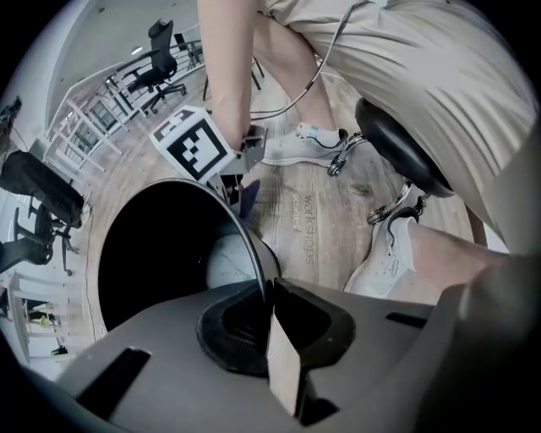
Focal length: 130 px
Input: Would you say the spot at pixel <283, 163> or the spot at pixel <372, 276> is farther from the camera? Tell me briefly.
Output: The spot at pixel <283, 163> is further away.
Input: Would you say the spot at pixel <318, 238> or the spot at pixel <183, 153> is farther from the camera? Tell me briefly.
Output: The spot at pixel <318, 238> is further away.
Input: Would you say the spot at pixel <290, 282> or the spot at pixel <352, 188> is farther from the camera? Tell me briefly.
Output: The spot at pixel <352, 188> is further away.
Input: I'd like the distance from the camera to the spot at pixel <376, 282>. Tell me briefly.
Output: I'd say 20.3 centimeters.
